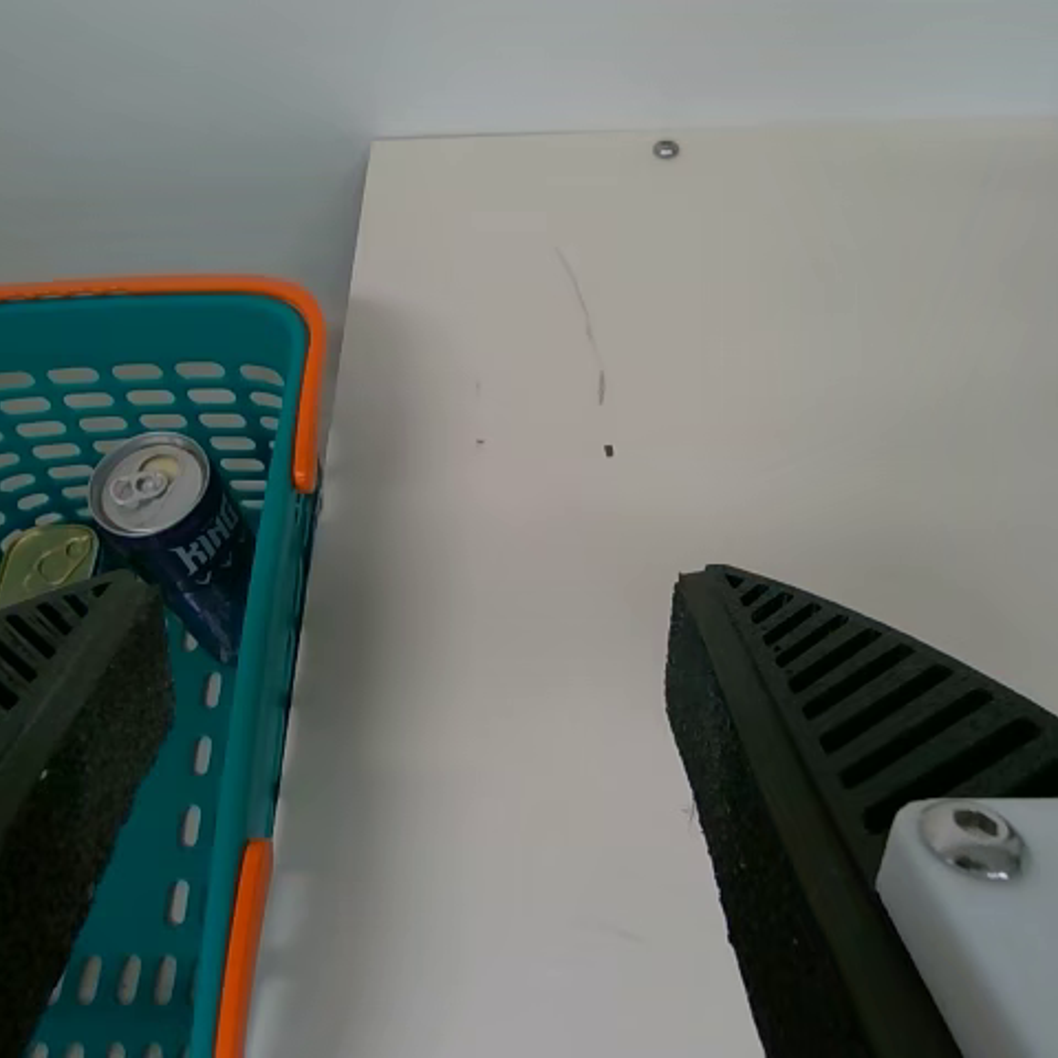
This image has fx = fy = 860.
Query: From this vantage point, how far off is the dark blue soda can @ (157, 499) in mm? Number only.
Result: 375
